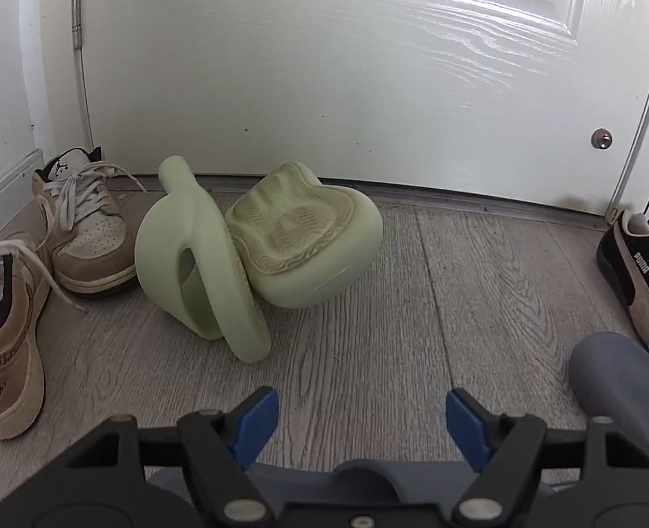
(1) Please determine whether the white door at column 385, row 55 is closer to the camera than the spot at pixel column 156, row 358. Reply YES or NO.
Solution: NO.
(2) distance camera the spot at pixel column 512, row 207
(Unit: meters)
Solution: 0.520 m.
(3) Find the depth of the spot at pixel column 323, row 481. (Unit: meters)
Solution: 0.210 m.
